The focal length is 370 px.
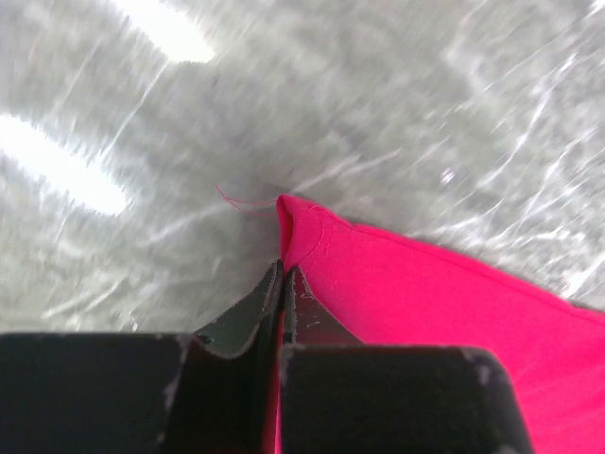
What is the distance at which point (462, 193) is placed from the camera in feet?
0.68

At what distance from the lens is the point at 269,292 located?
0.360 ft

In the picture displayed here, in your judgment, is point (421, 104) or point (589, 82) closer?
point (421, 104)

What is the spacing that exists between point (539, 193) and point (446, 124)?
0.08 metres

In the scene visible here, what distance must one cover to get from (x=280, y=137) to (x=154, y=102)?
0.06 metres

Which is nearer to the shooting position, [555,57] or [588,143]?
[555,57]

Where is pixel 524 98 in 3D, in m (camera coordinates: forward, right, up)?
(0.196, 0.120, 0.070)

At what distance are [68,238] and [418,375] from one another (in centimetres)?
17.0

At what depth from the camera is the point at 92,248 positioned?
0.537 feet

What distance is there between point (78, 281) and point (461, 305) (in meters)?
0.21

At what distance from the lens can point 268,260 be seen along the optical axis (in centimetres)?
18.9

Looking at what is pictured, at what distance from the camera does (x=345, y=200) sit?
0.19 m

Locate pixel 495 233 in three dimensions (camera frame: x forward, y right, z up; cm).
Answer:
(22.2, 11.8, -0.2)

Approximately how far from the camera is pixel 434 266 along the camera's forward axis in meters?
0.22

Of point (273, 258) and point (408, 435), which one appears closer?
point (408, 435)

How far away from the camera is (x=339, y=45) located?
162 mm

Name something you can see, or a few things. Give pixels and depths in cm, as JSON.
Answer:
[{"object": "shirt", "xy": [425, 298], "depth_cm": 22.3}]

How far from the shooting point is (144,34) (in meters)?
0.14
